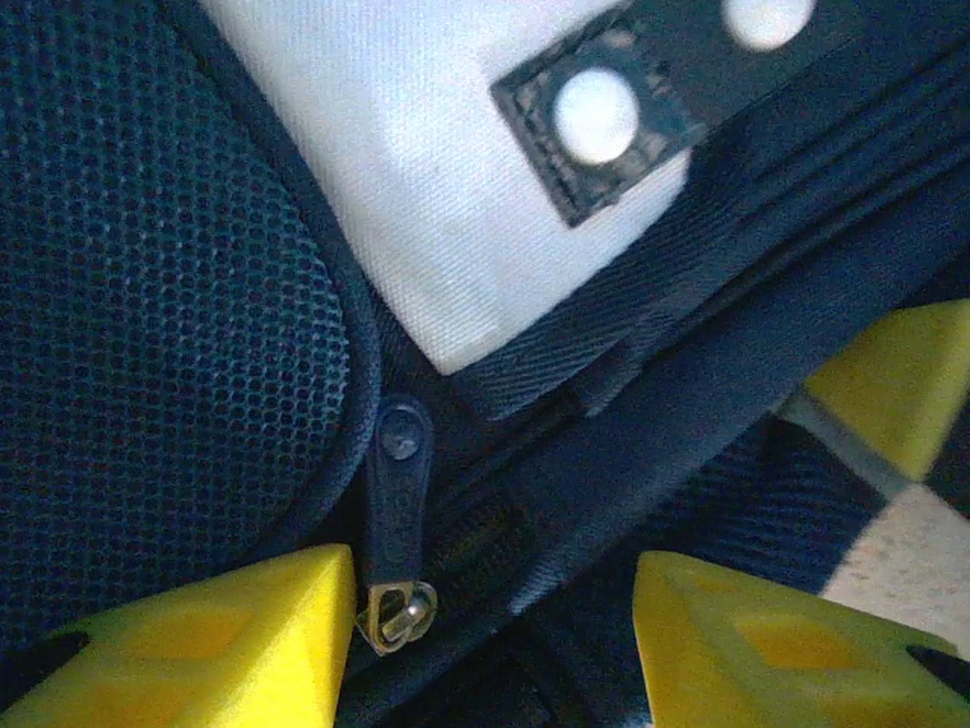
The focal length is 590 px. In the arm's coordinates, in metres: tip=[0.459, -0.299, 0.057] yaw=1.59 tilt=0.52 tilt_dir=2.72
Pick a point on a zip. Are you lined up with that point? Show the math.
Zip: at (399, 613)
Going straight down, the gripper lands at: (475, 552)
Error right in the picture ~ -0.014 m
Error up in the picture ~ -0.007 m
Picture right, in the arm's axes = (cos(yaw), sin(yaw)) = (cos(1.59), sin(1.59)) = (-0.019, 1.000)
Picture up, in the arm's axes = (-sin(yaw), cos(yaw)) = (-1.000, -0.019)
Move = error right * picture right + error up * picture up = -0.014 * (-0.019, 1.000) + (-0.007) * (-1.000, -0.019) = (0.007, -0.014) m
New position = tip + move = (0.459, -0.299) + (0.007, -0.014) = (0.466, -0.313) m
Distance to move = sqrt(0.007**2 + (-0.014)**2) = 0.016 m
Lined up (within 0.02 m)? 0.016 < 0.02, so yes
